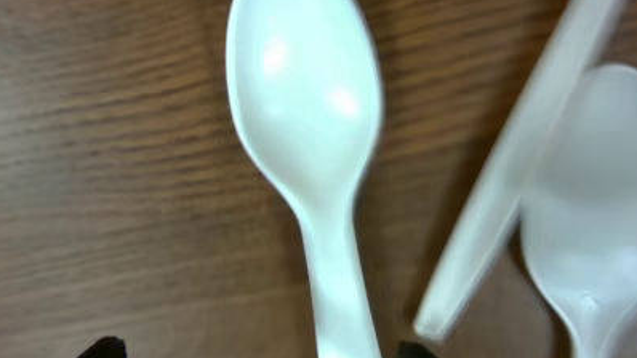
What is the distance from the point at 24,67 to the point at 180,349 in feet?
0.278

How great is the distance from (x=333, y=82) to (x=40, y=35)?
7.1cm

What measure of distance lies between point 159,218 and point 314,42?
2.33 inches

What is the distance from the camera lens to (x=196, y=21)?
4.64 inches

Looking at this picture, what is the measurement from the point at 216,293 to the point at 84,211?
1.61 inches

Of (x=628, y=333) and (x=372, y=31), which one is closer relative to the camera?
(x=372, y=31)

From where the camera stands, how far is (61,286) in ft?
0.443

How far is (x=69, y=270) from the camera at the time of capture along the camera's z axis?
0.134m

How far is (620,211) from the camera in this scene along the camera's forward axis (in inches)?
5.21

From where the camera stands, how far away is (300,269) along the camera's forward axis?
0.136 metres

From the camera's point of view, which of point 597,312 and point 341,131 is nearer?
point 341,131

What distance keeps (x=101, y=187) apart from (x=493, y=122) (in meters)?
0.098

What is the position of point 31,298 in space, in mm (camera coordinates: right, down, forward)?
(-80, 33, 136)

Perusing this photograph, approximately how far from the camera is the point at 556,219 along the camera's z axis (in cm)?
13.2

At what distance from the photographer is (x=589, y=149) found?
128mm

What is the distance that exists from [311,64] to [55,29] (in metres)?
0.062

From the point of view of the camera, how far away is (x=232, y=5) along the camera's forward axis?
11.6cm

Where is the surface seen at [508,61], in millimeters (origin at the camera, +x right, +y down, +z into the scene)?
(43, -27, 123)

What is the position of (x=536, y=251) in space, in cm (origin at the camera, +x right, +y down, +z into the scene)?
(5.3, 1.8, 13.5)

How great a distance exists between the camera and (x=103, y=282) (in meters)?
0.135
